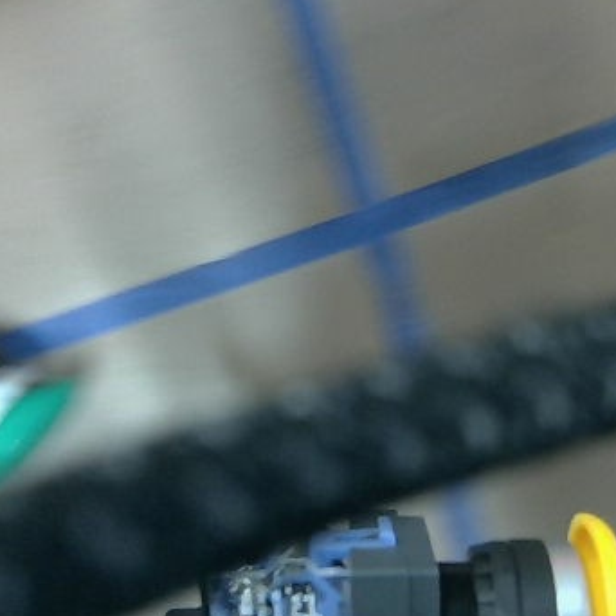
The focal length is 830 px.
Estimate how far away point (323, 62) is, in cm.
26.3
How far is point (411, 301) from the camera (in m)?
0.272
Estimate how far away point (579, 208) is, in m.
0.270
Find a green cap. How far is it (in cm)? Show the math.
Position in the image: (35, 415)
Edges: (3, 417), (36, 447)
Size in pixels = sqrt((36 - 3)^2 + (447 - 417)^2) = 45 px
Physical size: about 1.4 cm
Distance from the camera = focal length * physical size / size in pixels = 830 * 1.4 / 45 = 25.8 cm
